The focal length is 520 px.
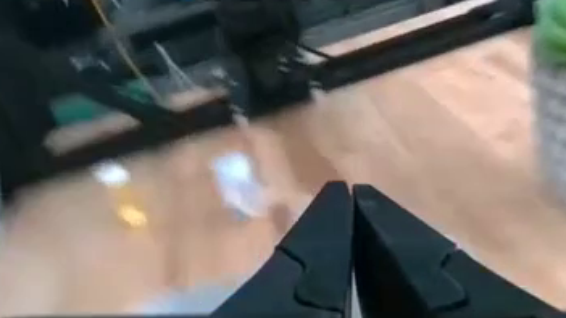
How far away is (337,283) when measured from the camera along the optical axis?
6.6 cm

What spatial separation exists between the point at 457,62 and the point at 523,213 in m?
0.341

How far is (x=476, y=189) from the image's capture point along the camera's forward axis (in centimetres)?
45.6

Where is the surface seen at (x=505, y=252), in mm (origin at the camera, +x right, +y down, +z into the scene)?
(165, 69, 385)

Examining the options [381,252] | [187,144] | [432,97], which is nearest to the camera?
[381,252]

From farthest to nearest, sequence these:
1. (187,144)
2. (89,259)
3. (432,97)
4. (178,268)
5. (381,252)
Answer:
(187,144) → (432,97) → (89,259) → (178,268) → (381,252)

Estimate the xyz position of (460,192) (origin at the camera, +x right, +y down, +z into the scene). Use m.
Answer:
(0.157, 0.030, 0.459)

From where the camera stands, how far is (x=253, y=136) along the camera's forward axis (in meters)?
0.681

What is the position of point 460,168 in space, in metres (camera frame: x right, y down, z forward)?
(0.168, 0.009, 0.489)

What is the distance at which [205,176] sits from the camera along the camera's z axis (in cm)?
62.2

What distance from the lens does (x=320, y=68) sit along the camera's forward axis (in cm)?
75.7

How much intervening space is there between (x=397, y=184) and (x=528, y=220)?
0.127m

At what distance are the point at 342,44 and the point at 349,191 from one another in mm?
742

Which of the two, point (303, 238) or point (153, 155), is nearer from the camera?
point (303, 238)

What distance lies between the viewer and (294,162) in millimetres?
591

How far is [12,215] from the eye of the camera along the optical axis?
68.4 centimetres

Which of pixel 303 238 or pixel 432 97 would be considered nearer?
pixel 303 238

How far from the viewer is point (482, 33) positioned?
74.2 cm

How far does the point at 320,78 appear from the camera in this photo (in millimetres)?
740

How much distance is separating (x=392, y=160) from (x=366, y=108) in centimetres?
13.7

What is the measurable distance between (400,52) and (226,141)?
28.5cm

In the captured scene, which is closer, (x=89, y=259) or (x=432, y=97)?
(x=89, y=259)

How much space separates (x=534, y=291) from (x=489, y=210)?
9.2cm
